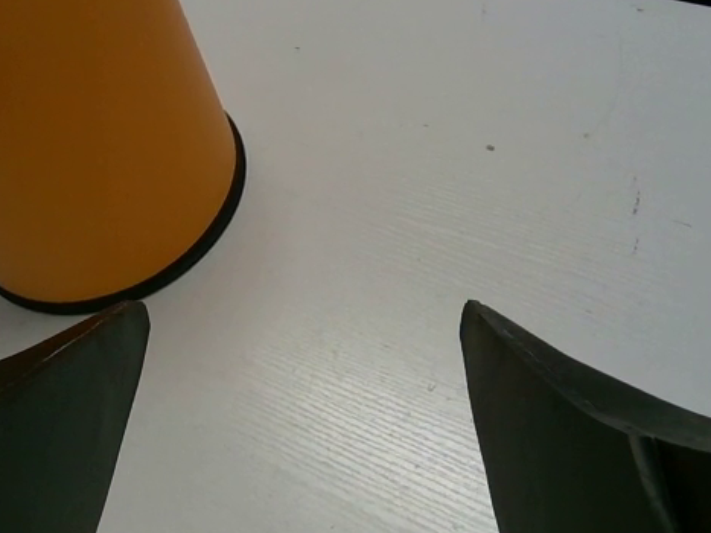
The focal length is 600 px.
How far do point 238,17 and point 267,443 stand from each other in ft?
1.356

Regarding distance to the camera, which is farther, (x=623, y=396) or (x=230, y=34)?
(x=230, y=34)

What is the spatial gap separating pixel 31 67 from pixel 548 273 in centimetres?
32.8

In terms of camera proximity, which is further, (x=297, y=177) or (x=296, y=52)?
(x=296, y=52)

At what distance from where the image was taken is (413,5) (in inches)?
21.85

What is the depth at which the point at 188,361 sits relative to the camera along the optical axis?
400 mm

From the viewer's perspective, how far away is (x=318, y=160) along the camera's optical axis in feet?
1.556

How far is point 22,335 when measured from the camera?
0.421 m

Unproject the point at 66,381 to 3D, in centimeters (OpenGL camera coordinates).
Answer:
(-5.2, -2.1, -10.4)

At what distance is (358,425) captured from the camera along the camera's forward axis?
0.368 m

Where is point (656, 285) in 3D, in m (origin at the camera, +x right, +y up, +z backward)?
(0.195, -0.012, -0.394)

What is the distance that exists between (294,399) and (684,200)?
11.88 inches

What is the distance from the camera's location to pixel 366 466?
0.356 metres

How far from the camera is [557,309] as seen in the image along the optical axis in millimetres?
392

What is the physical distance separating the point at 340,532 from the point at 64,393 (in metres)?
0.271

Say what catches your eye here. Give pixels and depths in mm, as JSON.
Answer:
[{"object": "bin", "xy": [23, 105], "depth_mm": 278}]

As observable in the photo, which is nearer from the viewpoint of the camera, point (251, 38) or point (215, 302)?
point (215, 302)

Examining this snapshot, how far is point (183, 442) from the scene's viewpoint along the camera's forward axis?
373mm
